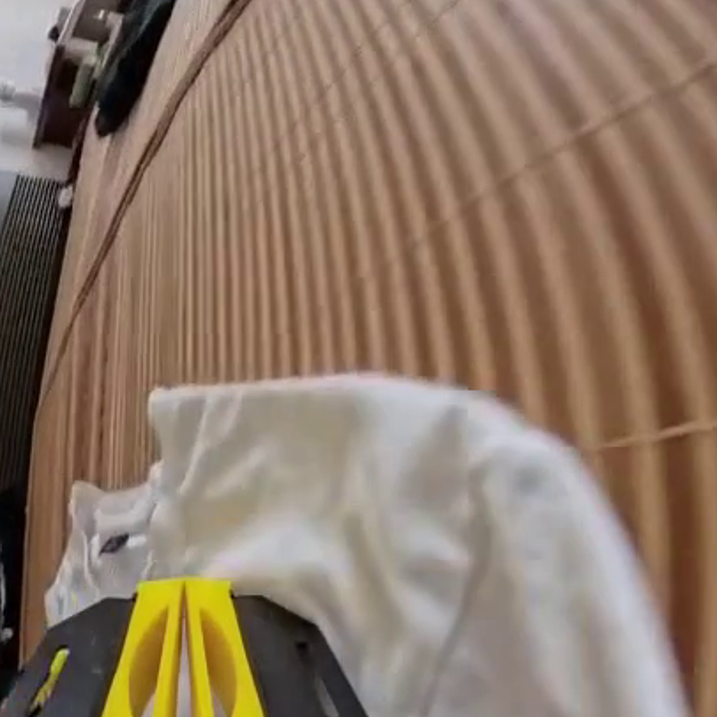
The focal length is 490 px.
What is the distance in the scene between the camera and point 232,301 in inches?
7.48

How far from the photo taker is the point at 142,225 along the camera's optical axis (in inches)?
13.56

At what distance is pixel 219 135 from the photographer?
0.796 ft

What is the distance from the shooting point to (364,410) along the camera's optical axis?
0.349 ft

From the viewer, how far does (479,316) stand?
0.10 metres

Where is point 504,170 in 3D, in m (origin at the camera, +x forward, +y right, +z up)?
(0.096, 0.029, 0.036)

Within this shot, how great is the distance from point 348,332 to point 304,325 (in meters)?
0.02

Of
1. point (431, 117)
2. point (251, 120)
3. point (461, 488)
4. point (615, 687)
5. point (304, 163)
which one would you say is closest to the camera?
point (615, 687)

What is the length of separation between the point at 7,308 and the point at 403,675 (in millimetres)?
1813

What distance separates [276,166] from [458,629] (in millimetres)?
161

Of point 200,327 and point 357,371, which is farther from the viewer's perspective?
point 200,327

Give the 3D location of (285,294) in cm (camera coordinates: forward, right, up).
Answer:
(15.7, -2.2, 2.0)

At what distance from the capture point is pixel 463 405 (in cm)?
9.0

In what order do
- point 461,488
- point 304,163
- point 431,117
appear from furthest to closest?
point 304,163
point 431,117
point 461,488

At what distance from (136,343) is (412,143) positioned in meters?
0.23

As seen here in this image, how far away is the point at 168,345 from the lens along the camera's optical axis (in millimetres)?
242

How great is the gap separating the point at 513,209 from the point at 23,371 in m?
1.68

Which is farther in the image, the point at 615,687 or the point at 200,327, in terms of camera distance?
the point at 200,327

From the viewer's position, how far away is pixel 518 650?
6.7cm

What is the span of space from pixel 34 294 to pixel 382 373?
1.80 metres

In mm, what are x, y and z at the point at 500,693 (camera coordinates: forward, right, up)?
(67, 26, -49)

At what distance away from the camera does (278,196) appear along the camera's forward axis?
176 millimetres
